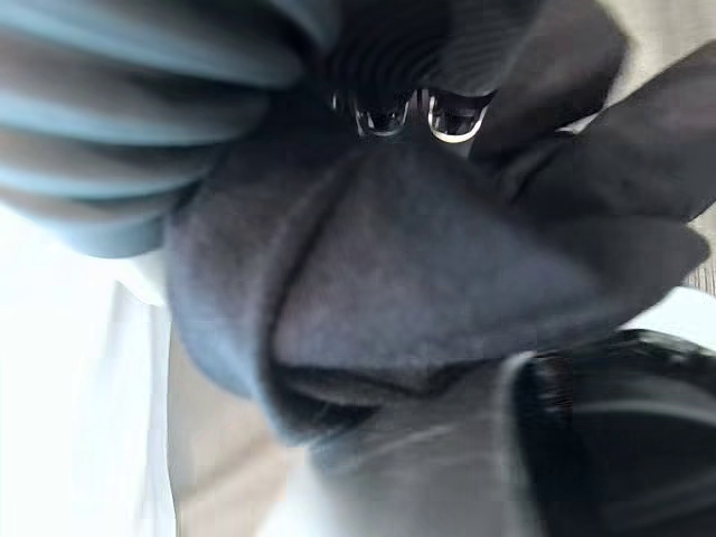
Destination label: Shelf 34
Q: Estimate the camera's range to the black cloth at x=425, y=257. [inches]
A: 2.3 inches
Q: The surface at x=114, y=73 and the surface at x=329, y=486: how much farther off is the second one, in inches?
A: 1.0 inches
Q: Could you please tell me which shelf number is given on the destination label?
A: The destination label gives shelf 34.
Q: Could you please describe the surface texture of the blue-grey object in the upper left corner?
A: It has a series of thick, rounded ridges.
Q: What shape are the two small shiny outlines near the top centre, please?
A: Rounded U shapes
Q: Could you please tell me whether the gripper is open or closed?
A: I'm sorry, but I can't tell from this photo, as the dark fabric fills much of the view and the gripper's state isn't clear.
